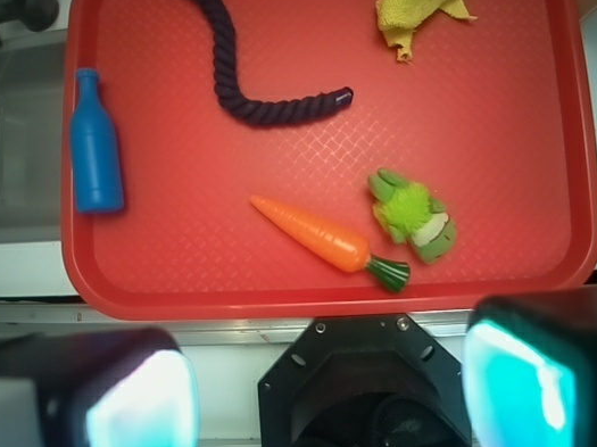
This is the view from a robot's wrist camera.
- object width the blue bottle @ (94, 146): 3.1 centimeters
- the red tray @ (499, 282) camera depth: 28.8 centimeters
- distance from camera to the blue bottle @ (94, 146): 26.5 centimeters
